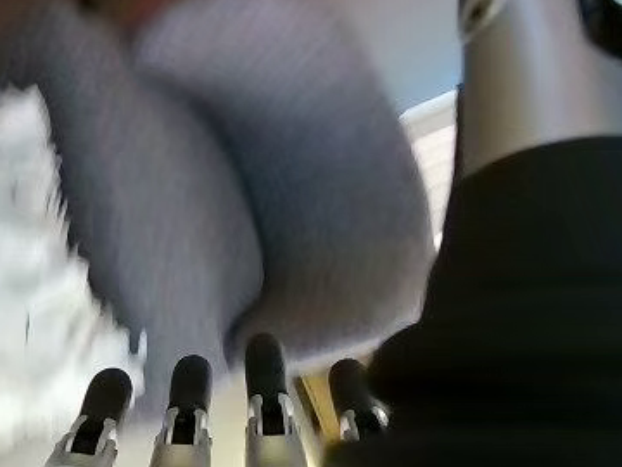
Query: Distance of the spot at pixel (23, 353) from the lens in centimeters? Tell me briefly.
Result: 53.8 cm, roughly.
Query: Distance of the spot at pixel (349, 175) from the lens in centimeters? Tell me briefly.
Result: 119.0 cm, roughly.
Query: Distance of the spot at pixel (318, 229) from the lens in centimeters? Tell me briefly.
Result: 114.9 cm, roughly.
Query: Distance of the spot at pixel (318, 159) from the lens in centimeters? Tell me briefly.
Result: 118.9 cm, roughly.
